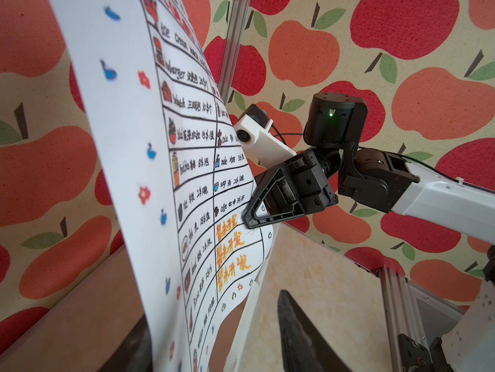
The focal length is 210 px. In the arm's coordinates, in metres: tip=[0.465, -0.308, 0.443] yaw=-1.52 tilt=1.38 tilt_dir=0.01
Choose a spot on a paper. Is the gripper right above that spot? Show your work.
Paper: pixel (174, 161)
Spot straight below the gripper: (203, 351)
Offset right in the picture ≈ -0.032 m
Offset up in the picture ≈ 0.030 m
Picture right, in the arm's axes = (cos(yaw), sin(yaw)) = (cos(-1.52), sin(-1.52)) = (0.051, -0.999)
Picture up, in the arm's axes = (-sin(yaw), cos(yaw)) = (0.999, 0.051)
Move = offset right · picture right + offset up · picture up = -0.032 · (0.051, -0.999) + 0.030 · (0.999, 0.051) = (0.028, 0.033) m
Goal = tip + move = (0.465, -0.308) + (0.028, 0.033) = (0.493, -0.275) m
Distance to move = √(0.028² + 0.033²) = 0.043 m
Lined up (within 0.02 m)? 0.043 ≥ 0.02, so no
